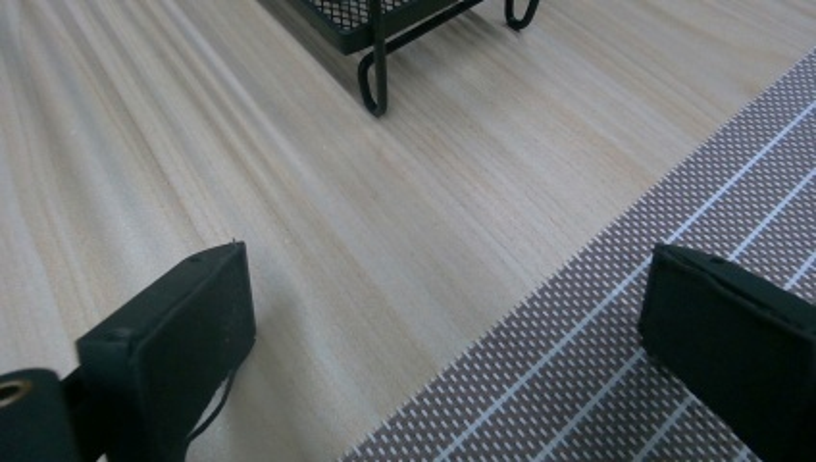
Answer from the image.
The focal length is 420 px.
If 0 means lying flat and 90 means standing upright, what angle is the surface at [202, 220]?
0°.

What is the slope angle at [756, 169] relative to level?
0°.

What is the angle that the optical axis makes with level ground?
62°.

